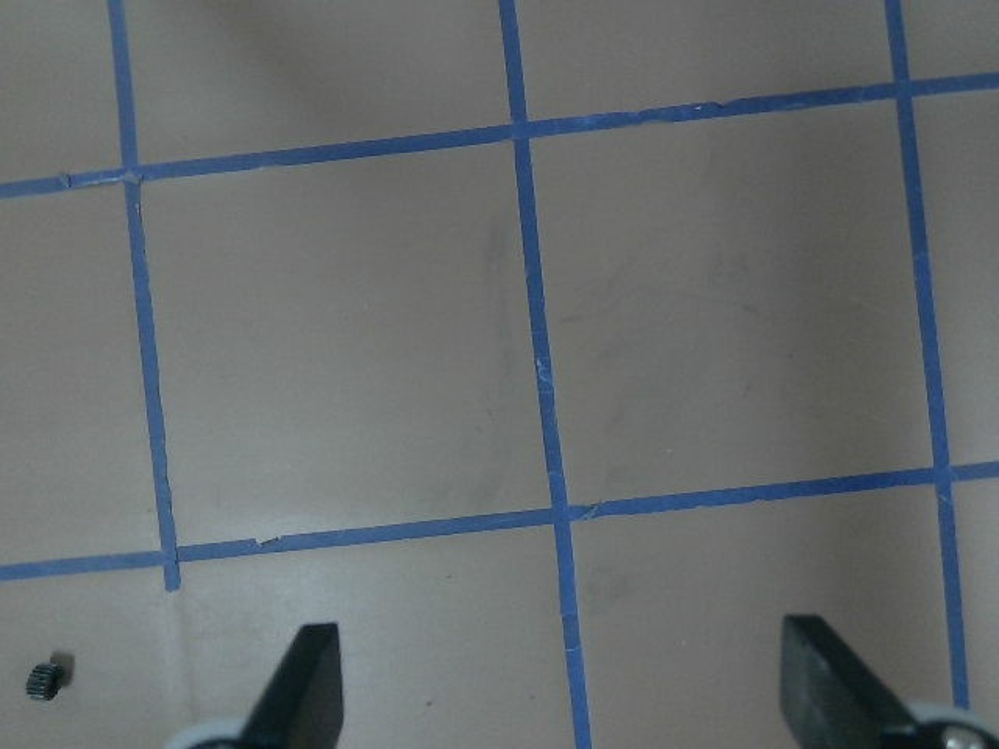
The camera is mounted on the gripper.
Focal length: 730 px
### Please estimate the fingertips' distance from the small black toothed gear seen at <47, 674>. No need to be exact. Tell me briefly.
43 centimetres, roughly.

